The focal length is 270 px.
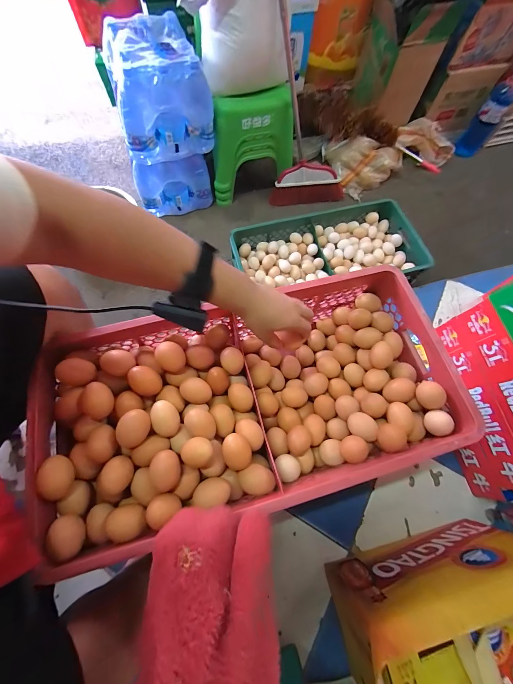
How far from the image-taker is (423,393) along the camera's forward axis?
0.45m

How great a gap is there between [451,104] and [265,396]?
1.54 meters

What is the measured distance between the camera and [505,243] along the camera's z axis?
1.19 meters

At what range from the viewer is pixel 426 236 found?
1309 millimetres

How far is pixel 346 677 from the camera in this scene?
0.54 metres

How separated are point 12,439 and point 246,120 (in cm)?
112.2

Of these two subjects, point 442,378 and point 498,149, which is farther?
point 498,149

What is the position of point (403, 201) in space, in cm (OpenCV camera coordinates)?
(68.6, -65.5, 127.1)

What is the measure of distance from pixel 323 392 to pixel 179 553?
1.196 feet

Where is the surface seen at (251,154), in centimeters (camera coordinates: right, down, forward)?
(-2.0, -68.7, 100.1)

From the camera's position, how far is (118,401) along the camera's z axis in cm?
40.0

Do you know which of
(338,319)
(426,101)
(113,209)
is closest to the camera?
(113,209)

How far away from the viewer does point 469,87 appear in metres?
1.12

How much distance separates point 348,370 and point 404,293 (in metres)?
0.17

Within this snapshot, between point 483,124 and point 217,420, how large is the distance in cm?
163.4

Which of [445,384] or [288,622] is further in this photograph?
[288,622]

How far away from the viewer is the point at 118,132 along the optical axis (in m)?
1.49

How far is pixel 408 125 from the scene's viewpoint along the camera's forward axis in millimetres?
1153

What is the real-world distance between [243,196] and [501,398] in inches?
43.85

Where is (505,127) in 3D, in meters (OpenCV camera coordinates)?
(1.093, -0.942, 1.200)

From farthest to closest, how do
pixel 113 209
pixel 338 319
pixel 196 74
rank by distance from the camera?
pixel 196 74
pixel 338 319
pixel 113 209

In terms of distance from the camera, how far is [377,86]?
40.41 inches

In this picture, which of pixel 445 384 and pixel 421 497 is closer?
pixel 445 384
